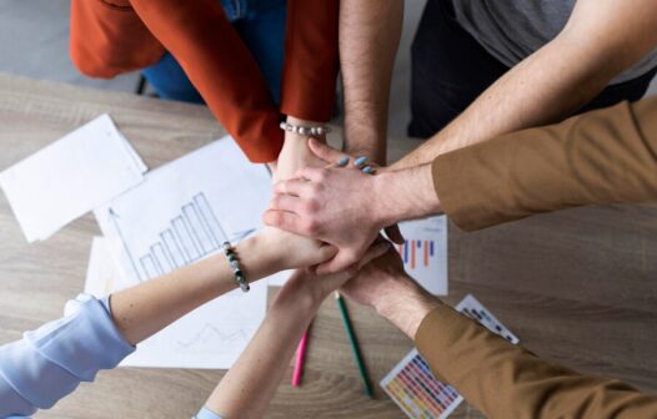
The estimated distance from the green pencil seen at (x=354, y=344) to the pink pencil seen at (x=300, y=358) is 2.9 inches.
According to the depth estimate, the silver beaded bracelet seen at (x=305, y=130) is 47.4 inches from the camera.
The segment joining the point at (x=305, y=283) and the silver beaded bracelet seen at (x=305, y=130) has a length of 8.3 inches.
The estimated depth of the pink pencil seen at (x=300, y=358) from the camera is 45.5 inches.
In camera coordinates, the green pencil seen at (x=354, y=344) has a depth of 45.7 inches.
